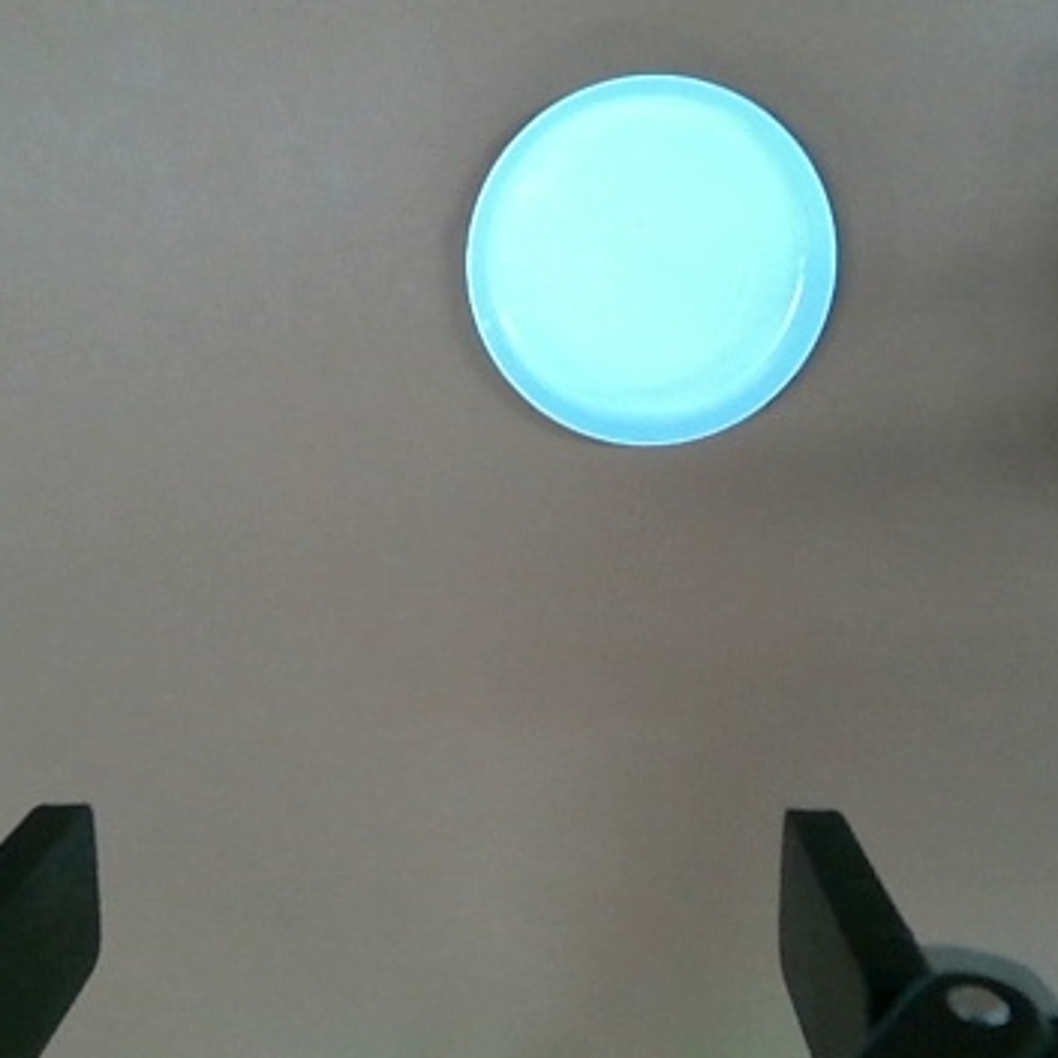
is the light blue plate over 36 centimetres wide
Return a boolean.
=> False
